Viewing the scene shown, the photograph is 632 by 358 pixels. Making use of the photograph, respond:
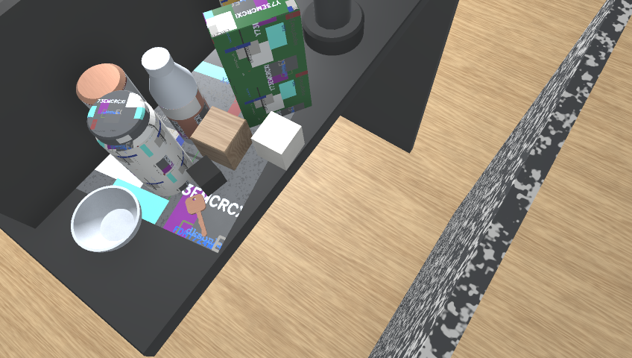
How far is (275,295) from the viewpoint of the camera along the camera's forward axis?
119.2 centimetres

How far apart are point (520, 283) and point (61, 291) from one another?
4.391 feet

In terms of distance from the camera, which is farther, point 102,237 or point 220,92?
point 220,92

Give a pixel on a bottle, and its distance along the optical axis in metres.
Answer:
(175,92), 0.455 metres

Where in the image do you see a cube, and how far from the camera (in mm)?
(278, 140), 494 mm

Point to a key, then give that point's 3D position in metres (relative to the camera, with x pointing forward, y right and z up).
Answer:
[197,209], at (0.508, -0.145, -0.038)

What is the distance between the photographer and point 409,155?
1348 mm

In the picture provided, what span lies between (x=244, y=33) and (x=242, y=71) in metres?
0.053

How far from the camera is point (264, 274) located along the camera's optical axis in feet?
4.000

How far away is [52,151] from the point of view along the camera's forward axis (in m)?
0.477

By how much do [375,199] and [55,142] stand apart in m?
0.958

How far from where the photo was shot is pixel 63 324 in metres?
1.196

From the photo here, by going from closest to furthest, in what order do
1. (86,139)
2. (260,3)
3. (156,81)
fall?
(260,3) → (156,81) → (86,139)

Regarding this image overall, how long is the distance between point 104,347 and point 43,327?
0.662 ft

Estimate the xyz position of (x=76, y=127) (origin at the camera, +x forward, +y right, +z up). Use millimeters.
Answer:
(486, -282, 61)

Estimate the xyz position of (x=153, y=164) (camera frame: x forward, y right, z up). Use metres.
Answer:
(0.445, -0.175, 0.016)

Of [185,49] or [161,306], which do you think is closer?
[161,306]

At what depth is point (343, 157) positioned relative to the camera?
4.461 feet

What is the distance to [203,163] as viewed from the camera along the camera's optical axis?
0.503 m

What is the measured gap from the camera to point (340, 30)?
0.571 meters
